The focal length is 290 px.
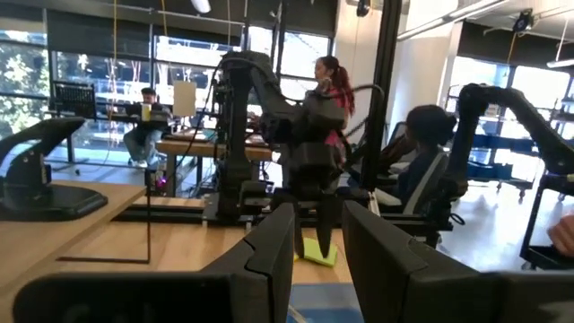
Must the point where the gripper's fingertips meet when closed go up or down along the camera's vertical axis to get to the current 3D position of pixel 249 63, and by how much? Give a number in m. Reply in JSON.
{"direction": "up", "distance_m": 0.235}

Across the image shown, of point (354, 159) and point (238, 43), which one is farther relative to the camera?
point (238, 43)

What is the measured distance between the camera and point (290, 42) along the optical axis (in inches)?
151.55

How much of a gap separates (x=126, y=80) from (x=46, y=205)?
150.77 inches

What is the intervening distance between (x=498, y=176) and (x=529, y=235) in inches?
79.55

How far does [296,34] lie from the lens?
3847mm

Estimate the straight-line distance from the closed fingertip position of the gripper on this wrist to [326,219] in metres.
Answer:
0.308

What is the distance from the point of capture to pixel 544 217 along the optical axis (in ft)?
9.322

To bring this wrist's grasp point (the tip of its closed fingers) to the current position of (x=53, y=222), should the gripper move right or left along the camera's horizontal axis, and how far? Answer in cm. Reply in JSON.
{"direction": "left", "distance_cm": 28.3}

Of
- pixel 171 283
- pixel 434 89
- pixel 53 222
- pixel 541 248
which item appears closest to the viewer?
pixel 171 283

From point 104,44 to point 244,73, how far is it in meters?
3.777

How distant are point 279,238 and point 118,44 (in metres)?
4.277

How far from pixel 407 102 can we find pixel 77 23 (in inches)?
170.02

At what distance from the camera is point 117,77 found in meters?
3.560

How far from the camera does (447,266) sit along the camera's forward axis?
0.060m

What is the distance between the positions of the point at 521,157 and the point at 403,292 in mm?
5374

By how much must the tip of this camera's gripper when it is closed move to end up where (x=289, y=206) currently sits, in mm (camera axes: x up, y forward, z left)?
(4, -7, 10)

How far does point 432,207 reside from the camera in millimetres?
849

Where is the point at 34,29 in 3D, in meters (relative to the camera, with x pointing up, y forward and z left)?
(1.577, 3.364, 2.989)

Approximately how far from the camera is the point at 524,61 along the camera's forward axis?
171.60 inches

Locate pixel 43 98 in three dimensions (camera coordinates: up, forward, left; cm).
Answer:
(79.8, 348.0, 298.9)

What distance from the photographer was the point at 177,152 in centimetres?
187.4

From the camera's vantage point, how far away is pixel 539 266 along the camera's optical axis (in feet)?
7.511

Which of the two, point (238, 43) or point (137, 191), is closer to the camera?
point (137, 191)

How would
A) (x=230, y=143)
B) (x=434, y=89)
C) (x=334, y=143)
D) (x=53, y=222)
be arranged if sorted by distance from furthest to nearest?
(x=434, y=89) → (x=230, y=143) → (x=334, y=143) → (x=53, y=222)

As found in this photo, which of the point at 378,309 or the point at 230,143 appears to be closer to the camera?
the point at 378,309

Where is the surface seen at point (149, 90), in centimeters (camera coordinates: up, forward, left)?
(92.2, 360.5, 175.7)
